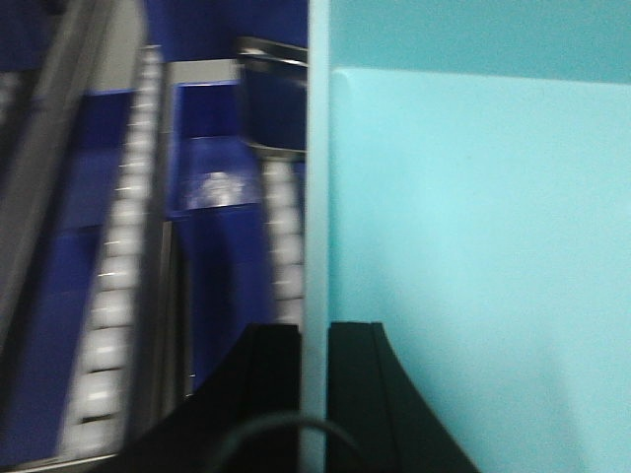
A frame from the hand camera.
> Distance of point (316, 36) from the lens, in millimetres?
I'd say 170 millimetres.
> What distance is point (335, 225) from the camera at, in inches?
Close to 8.4 inches.
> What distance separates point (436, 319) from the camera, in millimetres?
Roughly 192 millimetres from the viewpoint.
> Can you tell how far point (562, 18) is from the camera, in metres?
It's about 0.211 metres away.
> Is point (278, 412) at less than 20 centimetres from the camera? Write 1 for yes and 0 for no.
1
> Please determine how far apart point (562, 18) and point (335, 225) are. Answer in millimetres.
132 millimetres or so.
